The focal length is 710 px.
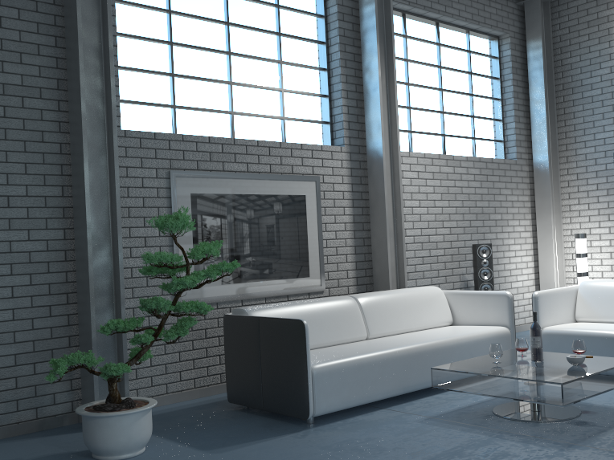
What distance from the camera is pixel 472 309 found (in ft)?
19.6

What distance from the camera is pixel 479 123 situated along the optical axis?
324 inches

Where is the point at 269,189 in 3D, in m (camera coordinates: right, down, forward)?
(-0.31, -0.34, 5.90)

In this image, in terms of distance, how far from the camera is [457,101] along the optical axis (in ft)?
26.2

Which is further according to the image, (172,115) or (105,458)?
(172,115)

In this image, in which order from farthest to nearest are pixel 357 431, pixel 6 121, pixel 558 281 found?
pixel 558 281 > pixel 6 121 > pixel 357 431

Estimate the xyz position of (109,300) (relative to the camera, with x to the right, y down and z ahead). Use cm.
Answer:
(-131, 47, 473)

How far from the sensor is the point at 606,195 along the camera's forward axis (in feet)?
26.4

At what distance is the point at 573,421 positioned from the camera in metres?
4.15

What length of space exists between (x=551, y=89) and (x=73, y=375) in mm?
6334

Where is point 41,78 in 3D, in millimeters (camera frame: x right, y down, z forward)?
(-1753, -1002, 4728)

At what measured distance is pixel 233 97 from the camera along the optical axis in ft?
19.6

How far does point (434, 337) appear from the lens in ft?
17.2

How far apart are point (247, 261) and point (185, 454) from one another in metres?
2.10

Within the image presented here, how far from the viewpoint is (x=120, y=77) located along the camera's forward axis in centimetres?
532

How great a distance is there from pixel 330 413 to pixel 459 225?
3484 mm

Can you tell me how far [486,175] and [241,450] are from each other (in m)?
5.03

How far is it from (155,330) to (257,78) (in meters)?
2.86

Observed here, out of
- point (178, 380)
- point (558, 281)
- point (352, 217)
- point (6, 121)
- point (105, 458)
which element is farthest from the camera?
point (558, 281)

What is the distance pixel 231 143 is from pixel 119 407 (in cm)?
250

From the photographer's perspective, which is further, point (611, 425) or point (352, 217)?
point (352, 217)

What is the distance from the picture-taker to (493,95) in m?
8.45

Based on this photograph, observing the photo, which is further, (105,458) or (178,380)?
(178,380)
